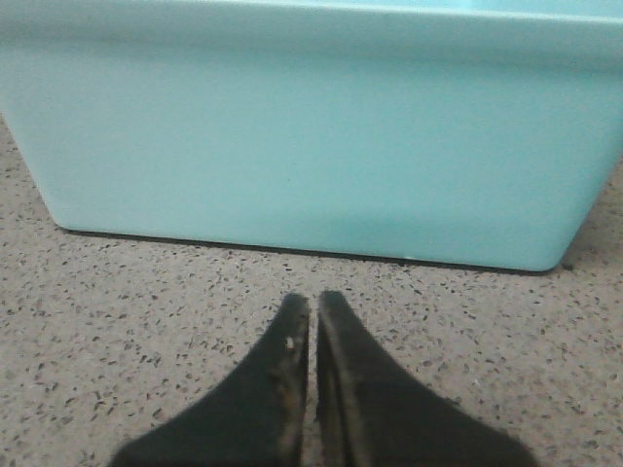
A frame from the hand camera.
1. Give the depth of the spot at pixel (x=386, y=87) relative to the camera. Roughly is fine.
About 6 in.
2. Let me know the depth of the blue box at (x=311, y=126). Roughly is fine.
About 7 in.
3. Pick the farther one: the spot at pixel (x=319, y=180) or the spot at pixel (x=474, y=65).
The spot at pixel (x=319, y=180).
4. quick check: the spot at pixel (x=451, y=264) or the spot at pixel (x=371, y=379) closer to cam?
The spot at pixel (x=371, y=379).
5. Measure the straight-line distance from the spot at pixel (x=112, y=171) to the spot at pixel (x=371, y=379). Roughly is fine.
About 6 in.
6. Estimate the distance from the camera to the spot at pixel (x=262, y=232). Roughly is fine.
About 8 in.
